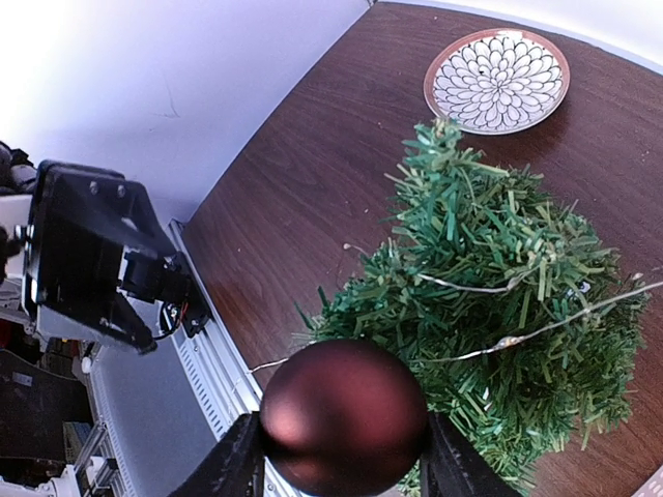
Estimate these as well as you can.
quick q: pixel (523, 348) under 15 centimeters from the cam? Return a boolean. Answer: True
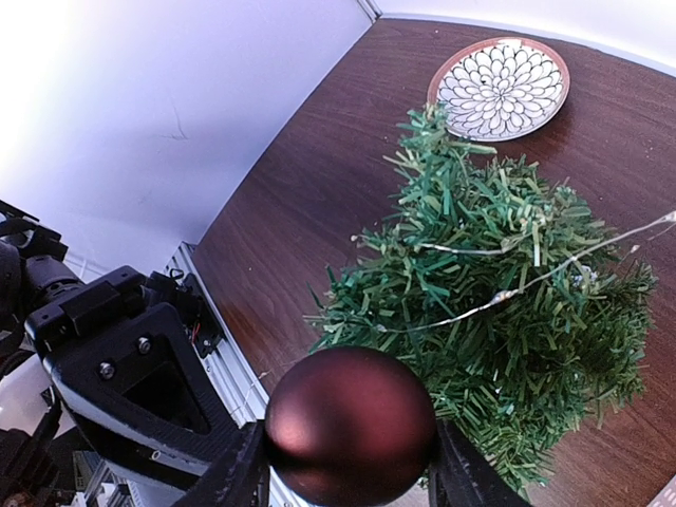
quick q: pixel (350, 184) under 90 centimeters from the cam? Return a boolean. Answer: True
